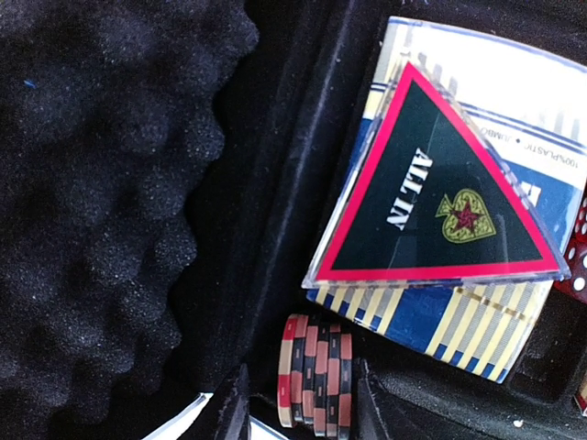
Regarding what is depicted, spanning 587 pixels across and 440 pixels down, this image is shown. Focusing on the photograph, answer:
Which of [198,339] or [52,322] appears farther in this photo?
[198,339]

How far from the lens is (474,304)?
69mm

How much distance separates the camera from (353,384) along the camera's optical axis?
0.084m

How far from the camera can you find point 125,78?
0.181 ft

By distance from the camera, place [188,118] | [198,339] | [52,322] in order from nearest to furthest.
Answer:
[52,322] < [188,118] < [198,339]

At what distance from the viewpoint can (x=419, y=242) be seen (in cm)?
7.4

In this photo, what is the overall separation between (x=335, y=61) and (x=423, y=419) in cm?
12.4

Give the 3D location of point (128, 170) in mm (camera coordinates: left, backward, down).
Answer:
(39, -66, -11)

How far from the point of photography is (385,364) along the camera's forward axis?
0.328 feet

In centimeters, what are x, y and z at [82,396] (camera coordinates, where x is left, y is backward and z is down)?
(6.2, -6.6, 5.2)

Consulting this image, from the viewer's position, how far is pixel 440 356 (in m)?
0.074

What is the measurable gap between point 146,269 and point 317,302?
52mm

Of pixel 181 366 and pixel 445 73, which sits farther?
pixel 181 366

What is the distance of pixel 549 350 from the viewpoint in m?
0.073

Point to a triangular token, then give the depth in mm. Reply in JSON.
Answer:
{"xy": [431, 206], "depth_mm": 72}

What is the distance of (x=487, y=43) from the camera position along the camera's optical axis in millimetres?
64

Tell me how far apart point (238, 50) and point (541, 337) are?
0.129 m

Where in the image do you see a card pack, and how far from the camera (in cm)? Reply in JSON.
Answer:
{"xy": [459, 321], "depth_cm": 7.1}

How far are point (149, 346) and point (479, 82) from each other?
4.98 inches
